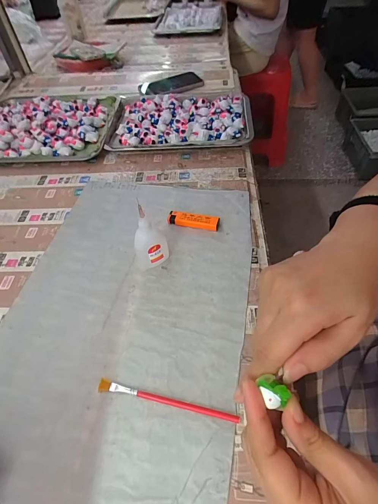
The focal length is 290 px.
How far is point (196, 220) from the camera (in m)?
0.450
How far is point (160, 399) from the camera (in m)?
0.297
